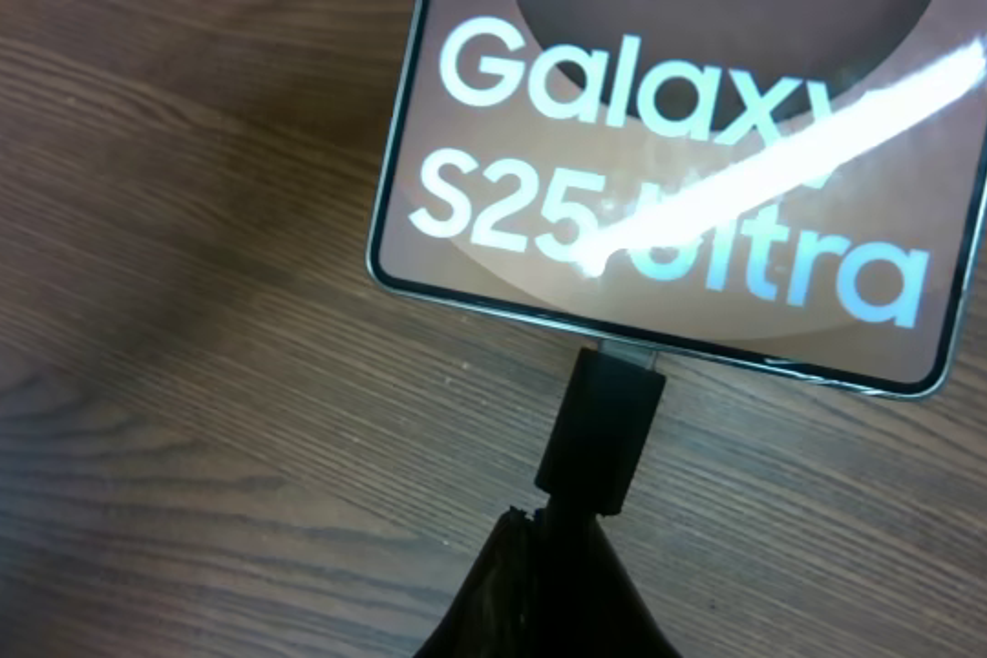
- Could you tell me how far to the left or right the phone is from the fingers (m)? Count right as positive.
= +0.016
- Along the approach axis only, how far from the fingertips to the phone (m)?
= 0.005
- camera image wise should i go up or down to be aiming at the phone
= up
